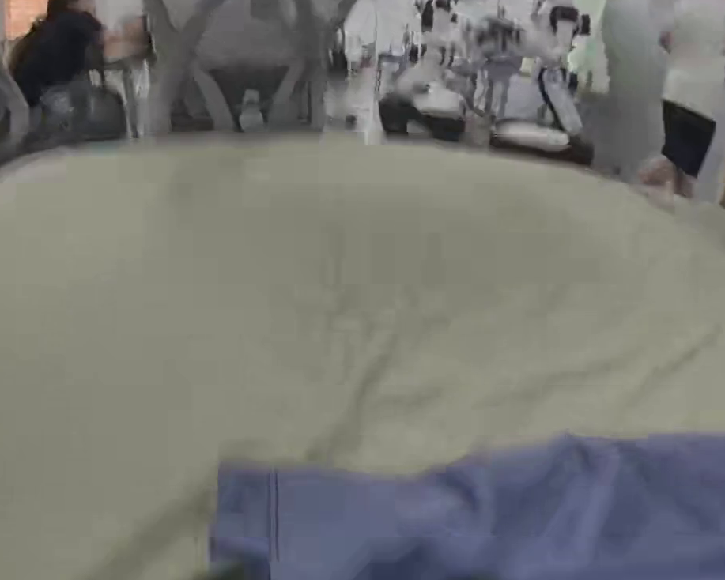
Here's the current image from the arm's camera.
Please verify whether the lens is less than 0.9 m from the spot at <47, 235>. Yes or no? yes
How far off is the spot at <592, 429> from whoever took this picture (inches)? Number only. 10.3
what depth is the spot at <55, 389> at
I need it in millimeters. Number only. 254
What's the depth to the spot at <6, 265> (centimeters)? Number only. 42.3
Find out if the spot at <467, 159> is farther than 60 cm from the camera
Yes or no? yes
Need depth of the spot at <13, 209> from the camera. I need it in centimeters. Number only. 61.2
